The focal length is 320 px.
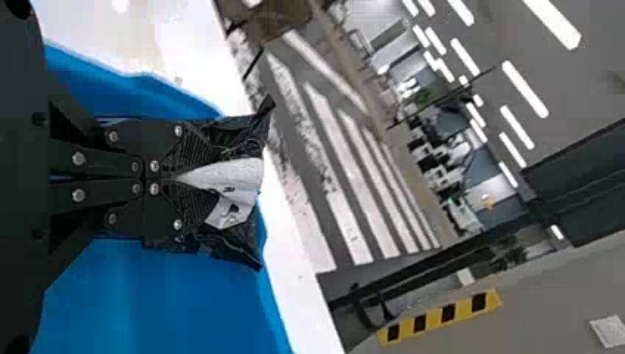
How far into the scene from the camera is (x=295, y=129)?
2.864 metres

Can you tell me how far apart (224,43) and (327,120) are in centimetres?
337.2

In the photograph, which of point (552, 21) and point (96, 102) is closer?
point (96, 102)

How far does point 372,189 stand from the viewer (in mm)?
3896

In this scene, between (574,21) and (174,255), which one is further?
(574,21)

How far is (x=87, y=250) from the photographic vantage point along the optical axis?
0.198 m

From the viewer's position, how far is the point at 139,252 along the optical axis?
0.222m

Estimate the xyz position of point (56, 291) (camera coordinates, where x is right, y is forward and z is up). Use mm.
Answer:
(-142, 173, -63)

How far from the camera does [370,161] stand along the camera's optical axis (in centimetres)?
465.0

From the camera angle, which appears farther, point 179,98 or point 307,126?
point 307,126

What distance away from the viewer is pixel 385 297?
224.3 centimetres

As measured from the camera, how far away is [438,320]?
6.278ft

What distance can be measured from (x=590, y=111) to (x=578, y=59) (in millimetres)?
708

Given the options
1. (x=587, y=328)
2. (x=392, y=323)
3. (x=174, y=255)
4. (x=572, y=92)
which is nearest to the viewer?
(x=174, y=255)

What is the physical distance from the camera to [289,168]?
2.343 metres

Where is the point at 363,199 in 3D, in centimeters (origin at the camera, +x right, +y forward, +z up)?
(49.0, 338.7, -25.5)

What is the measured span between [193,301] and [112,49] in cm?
25.7

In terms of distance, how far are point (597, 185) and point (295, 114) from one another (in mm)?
2362

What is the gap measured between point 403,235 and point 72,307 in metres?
4.091

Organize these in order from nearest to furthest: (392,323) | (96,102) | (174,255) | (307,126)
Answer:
1. (96,102)
2. (174,255)
3. (392,323)
4. (307,126)

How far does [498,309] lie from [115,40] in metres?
2.077

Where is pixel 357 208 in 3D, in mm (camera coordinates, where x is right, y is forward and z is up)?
(391, 3088, -318)

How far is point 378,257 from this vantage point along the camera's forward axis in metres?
2.858
